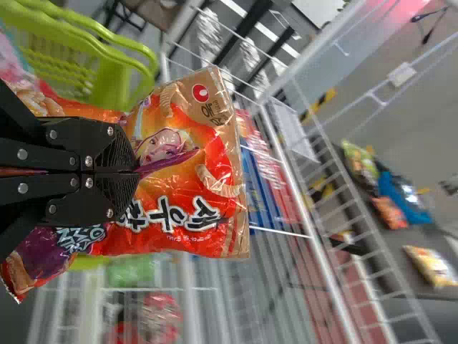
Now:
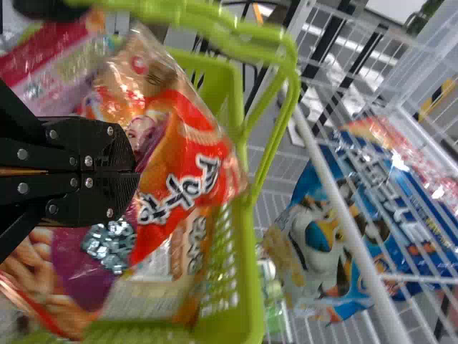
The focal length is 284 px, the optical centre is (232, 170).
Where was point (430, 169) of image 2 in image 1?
[266, 155]
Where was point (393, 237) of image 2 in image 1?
hidden
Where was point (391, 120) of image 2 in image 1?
[252, 114]
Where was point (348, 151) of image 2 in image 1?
hidden
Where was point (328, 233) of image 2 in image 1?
hidden
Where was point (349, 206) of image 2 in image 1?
hidden
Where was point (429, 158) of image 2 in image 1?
[269, 148]
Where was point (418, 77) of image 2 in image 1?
[277, 85]
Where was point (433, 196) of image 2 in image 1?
[261, 175]
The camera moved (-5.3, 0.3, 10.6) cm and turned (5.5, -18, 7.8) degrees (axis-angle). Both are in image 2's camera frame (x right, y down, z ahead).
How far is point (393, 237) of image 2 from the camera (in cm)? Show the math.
In image 1: hidden, so can't triangulate
Depth ≈ 37.2 cm
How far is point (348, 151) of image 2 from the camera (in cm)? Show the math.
In image 1: hidden, so can't triangulate
Depth ≈ 42.9 cm
